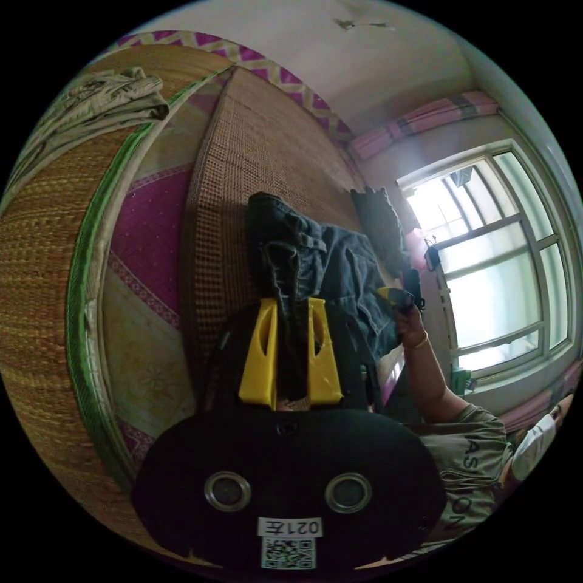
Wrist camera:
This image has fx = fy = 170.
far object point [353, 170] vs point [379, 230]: point [353, 170]
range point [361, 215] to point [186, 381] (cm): 82.1
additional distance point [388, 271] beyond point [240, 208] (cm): 57.2
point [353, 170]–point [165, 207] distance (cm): 155.3
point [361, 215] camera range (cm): 69.4
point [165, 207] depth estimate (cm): 14.3
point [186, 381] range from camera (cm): 12.8
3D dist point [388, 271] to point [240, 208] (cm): 79.0
